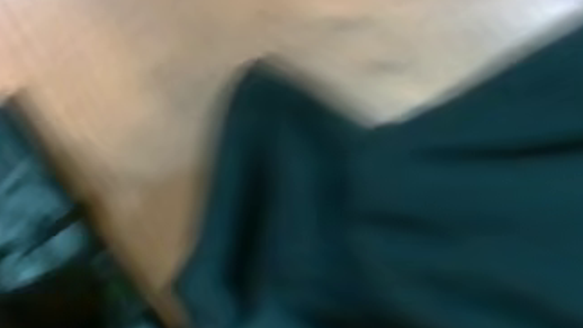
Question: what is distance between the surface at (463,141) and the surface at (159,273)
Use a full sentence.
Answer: The straight-line distance between the surface at (463,141) and the surface at (159,273) is 19.9 cm.

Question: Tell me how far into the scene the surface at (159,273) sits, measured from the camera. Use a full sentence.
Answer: The surface at (159,273) lies at roughly 36.2 cm from the camera.

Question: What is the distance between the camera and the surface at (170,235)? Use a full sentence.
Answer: From the lens, the surface at (170,235) is about 35.7 cm away.

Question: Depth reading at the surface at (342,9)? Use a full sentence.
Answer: The photo places the surface at (342,9) at a depth of 30.7 cm.

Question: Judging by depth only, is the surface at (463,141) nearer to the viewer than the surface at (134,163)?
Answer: Yes

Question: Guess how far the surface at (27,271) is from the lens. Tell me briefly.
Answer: The surface at (27,271) sits 36.3 cm from the camera.

